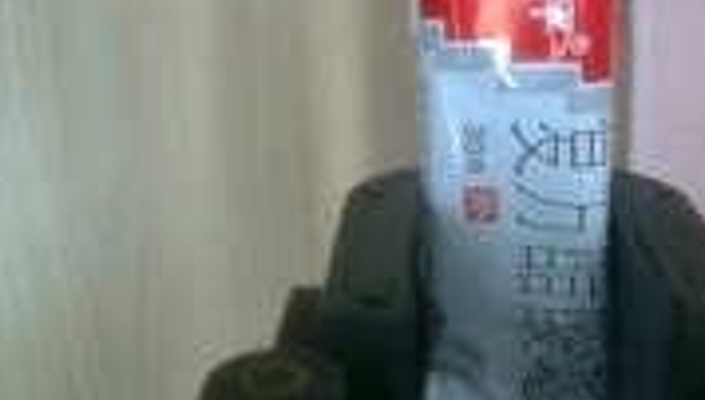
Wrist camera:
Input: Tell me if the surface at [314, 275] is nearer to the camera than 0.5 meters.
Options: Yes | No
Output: Yes
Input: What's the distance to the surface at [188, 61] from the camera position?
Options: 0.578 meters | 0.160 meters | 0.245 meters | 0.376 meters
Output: 0.245 meters
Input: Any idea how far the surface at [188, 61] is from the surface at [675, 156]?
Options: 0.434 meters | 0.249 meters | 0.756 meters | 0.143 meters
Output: 0.143 meters
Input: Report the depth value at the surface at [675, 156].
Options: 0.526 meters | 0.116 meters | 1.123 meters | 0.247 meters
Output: 0.247 meters
